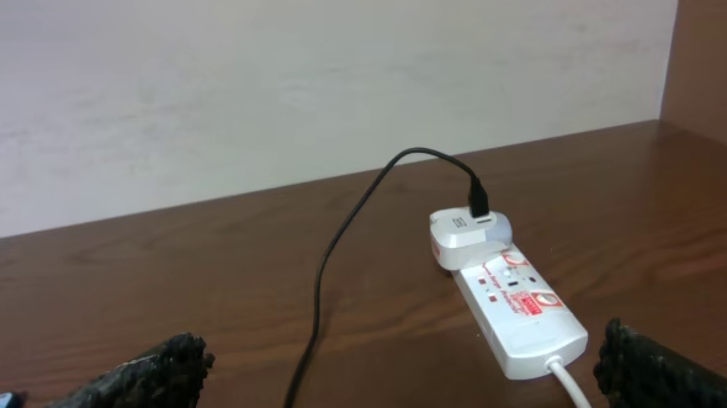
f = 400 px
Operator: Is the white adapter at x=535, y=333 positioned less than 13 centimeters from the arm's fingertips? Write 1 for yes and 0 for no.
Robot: 0
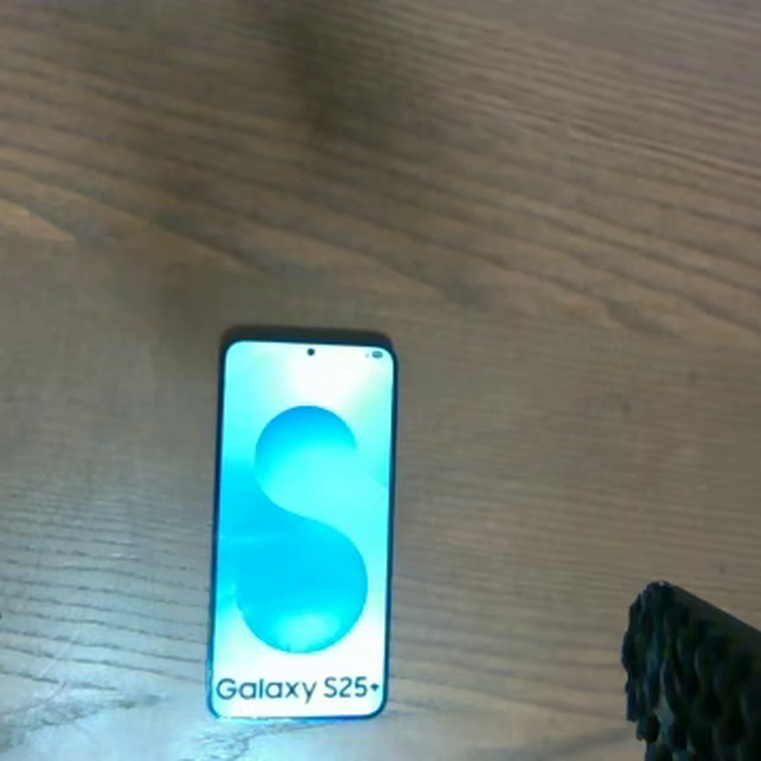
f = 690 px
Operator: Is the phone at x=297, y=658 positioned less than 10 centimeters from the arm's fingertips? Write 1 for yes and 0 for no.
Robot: 0
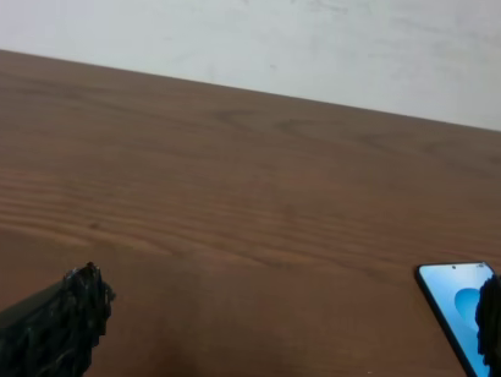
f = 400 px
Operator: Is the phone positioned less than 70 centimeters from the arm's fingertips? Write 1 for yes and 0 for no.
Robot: 1
